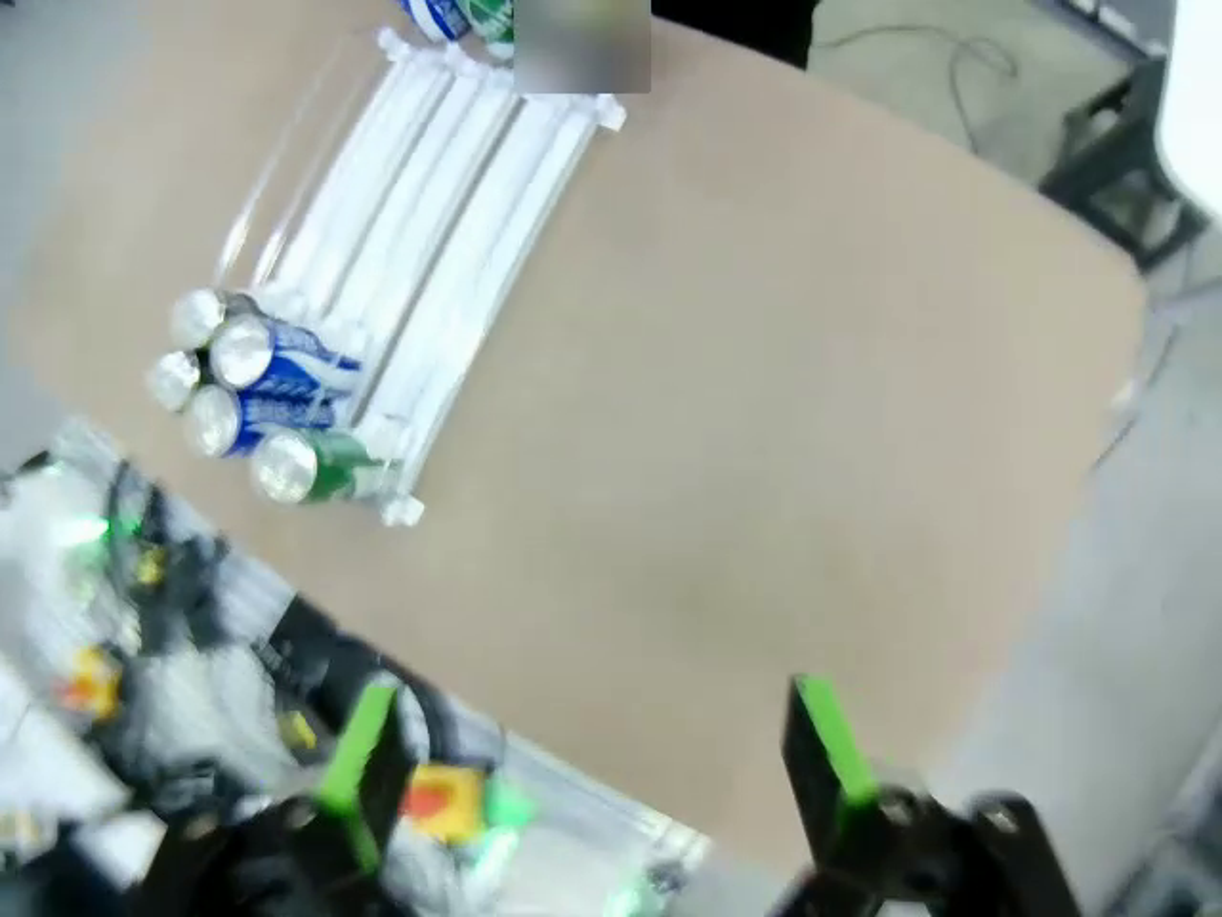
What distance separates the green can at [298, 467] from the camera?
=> It's roughly 42.1 cm from the lens.
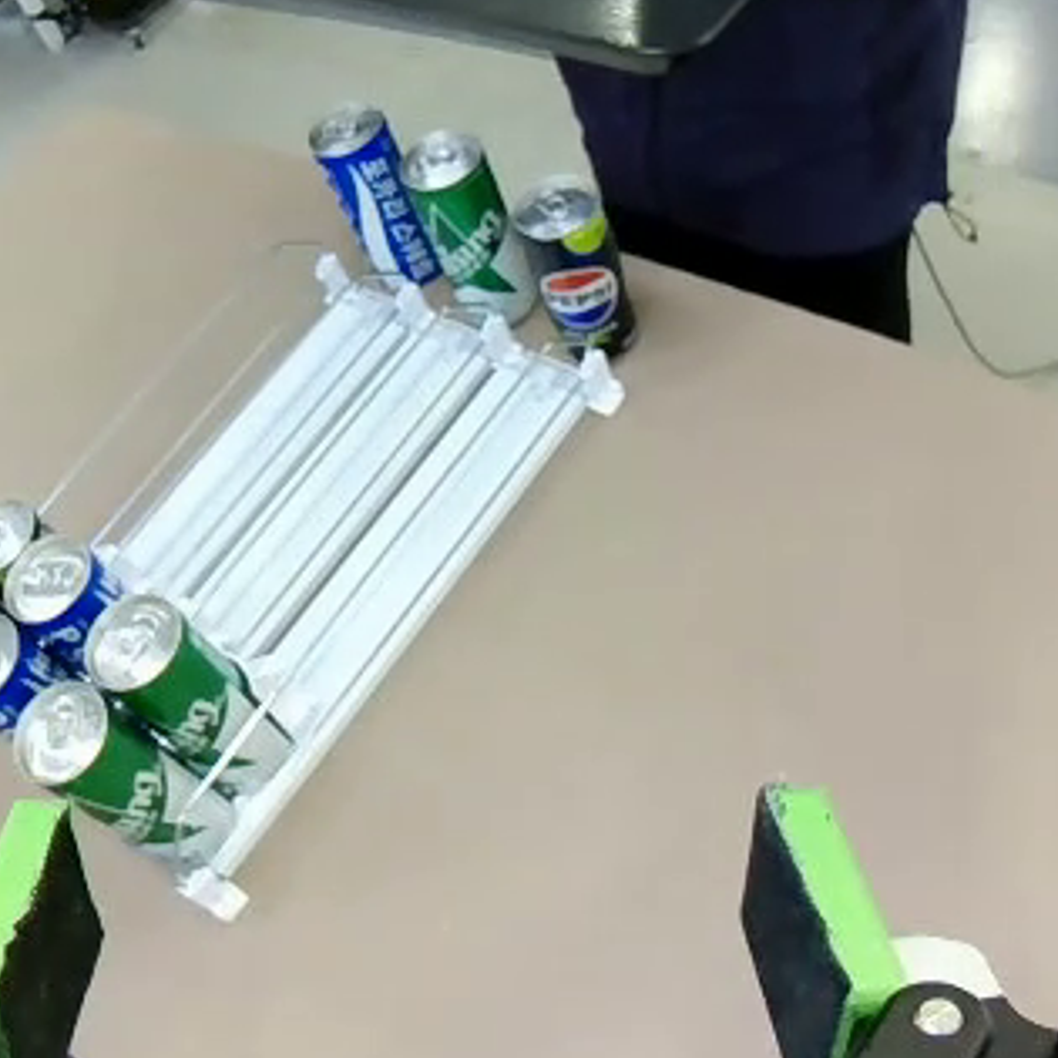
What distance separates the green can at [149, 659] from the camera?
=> It's roughly 54.8 cm from the lens.
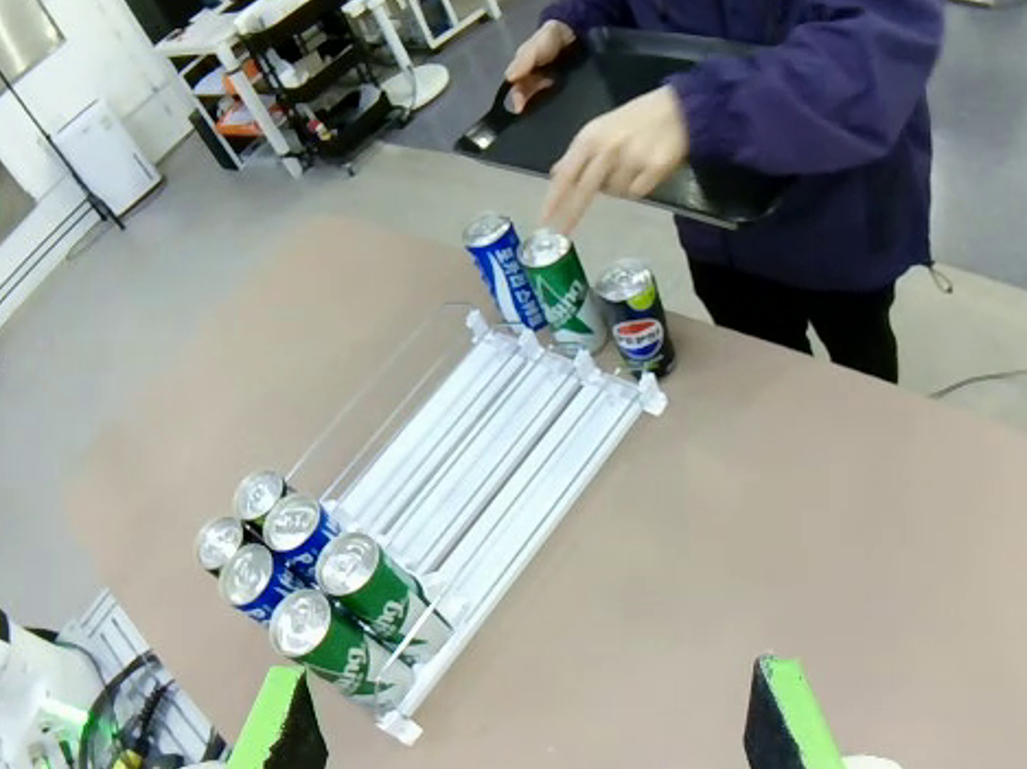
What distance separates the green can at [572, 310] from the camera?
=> It's roughly 74.5 cm from the lens.
